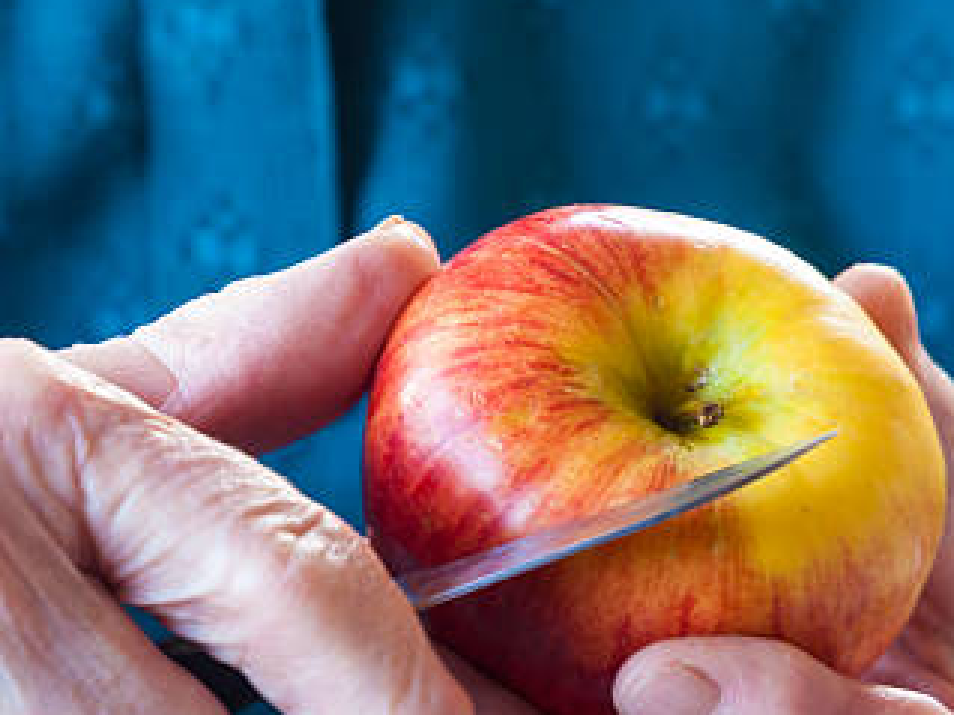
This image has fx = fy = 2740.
The camera is separated from the metal knife @ (518, 554) by 35.5cm.
